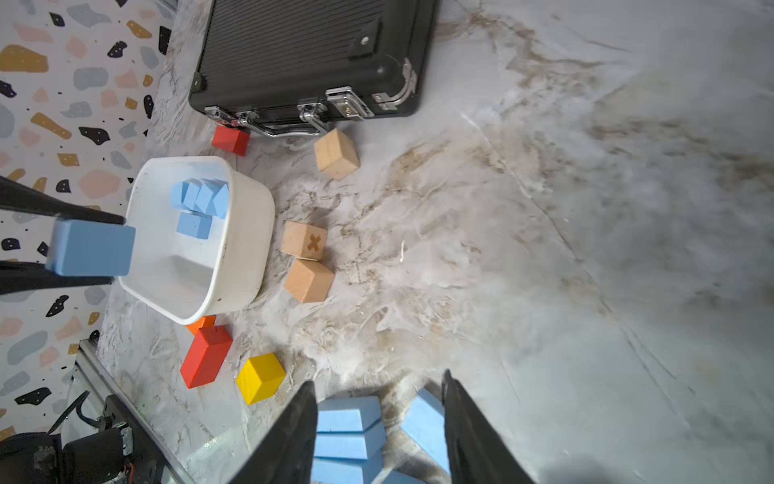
For the TCP to aim directly at the block near (90, 247), the required in-plane correction is 171 mm to the left and 13 mm up.
The gap from the gripper tips to the white bin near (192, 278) is around 392 mm.
